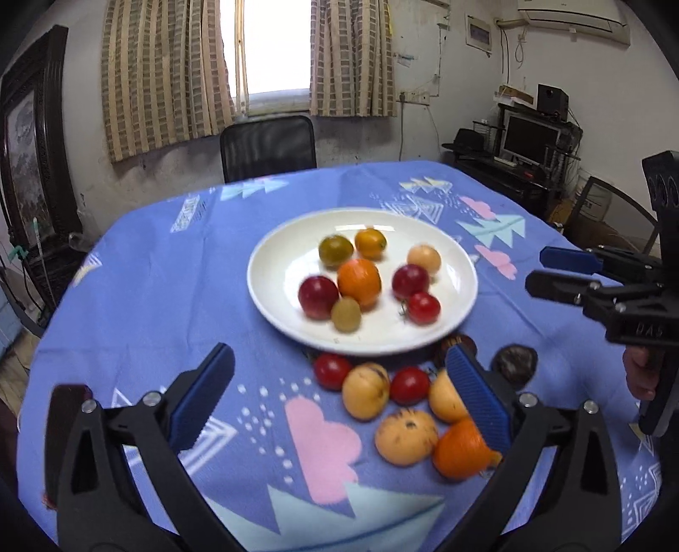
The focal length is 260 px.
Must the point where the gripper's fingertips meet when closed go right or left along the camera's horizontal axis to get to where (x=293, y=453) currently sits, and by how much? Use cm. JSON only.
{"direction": "left", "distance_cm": 3.3}

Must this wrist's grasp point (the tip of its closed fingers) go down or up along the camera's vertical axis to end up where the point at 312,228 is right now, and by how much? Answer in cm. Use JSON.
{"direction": "up", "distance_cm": 9.3}

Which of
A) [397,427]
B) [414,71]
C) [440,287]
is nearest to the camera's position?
[397,427]

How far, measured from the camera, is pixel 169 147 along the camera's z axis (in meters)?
1.02

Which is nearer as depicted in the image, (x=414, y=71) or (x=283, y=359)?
(x=283, y=359)

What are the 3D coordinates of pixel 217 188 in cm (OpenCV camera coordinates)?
(-30.1, -20.0, 57.3)

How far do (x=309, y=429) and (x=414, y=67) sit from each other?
67.65 inches

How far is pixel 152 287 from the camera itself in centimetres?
28.7

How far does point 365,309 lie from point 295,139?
103.9 centimetres

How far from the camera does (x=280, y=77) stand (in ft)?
3.40

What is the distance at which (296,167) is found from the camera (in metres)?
1.12

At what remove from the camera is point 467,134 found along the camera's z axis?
4.223 ft

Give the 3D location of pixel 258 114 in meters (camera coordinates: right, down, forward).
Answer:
(-0.406, -0.783, 1.102)

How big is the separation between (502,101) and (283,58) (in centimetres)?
135.4

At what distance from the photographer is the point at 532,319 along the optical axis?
0.24m

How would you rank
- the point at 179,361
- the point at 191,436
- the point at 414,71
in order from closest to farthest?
1. the point at 191,436
2. the point at 179,361
3. the point at 414,71

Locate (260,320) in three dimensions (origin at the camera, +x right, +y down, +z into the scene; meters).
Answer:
(-0.081, 0.052, 0.255)

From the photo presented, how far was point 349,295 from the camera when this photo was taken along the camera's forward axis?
24.3 centimetres

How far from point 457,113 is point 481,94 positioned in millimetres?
281

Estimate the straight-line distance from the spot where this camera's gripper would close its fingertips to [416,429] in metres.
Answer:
0.08

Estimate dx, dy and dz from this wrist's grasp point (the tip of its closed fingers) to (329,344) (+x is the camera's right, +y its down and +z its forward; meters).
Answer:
(-0.007, 0.022, 0.061)

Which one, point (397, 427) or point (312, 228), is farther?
point (312, 228)

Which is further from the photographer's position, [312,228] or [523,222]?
[523,222]

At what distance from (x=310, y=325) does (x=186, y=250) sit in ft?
0.84

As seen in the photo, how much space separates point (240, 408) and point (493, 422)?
184 millimetres

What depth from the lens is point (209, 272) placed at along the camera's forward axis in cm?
31.6

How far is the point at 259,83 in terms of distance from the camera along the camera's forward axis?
40.08 inches
